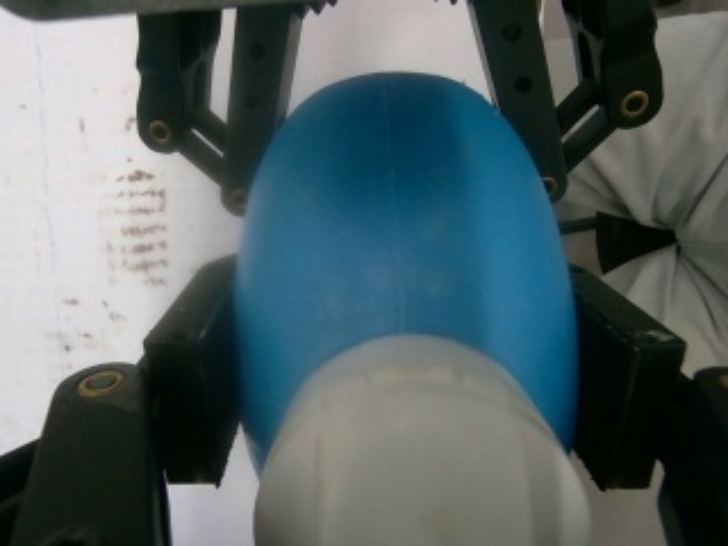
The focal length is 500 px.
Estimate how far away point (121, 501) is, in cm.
5.1
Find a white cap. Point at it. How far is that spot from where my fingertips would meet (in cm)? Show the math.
Where the fingertips would meet: at (381, 306), depth ≈ 11.4 cm
White cap: at (417, 458), depth ≈ 5.1 cm
Forward = object depth - fingertip depth = 5.1 - 11.4 = -6.3 cm
Right of the fingertips ≈ -0.2 cm
Down from the fingertips ≈ 1.2 cm
Distance = sqrt(forward^2 + right^2 + down^2) = sqrt((-6.3)^2 + (-0.2)^2 + 1.2^2) = 6.4 cm
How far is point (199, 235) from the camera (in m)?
0.310
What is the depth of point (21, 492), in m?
0.066
